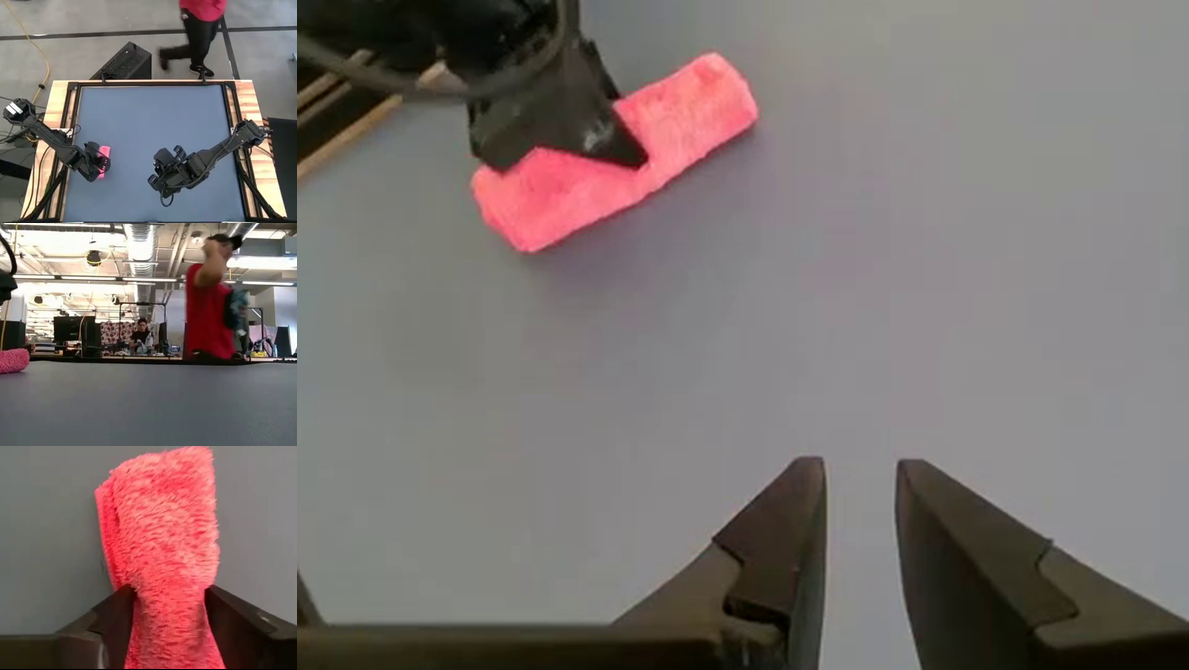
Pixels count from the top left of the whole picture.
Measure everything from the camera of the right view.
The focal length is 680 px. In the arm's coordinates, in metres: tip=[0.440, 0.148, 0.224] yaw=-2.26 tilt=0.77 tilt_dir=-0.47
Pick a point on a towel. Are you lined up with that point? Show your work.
Towel: at (684, 125)
Spot straight below the gripper: (915, 593)
Error right in the image ≈ -0.114 m
Error up in the image ≈ 0.258 m
Image right, in the arm's axes = (cos(yaw), sin(yaw)) = (cos(-2.26), sin(-2.26)) = (-0.636, -0.772)
Image up, in the arm's axes = (-sin(yaw), cos(yaw)) = (0.772, -0.636)
Move = error right · image right + error up · image up = -0.114 · (-0.636, -0.772) + 0.258 · (0.772, -0.636) = (0.272, -0.076) m
Target = tip + move = (0.440, 0.148) + (0.272, -0.076) = (0.712, 0.072) m
Length of the move = √(0.272² + (-0.076)²) = 0.282 m
Lined up (within 0.02 m)? 0.282 ≥ 0.02, so no
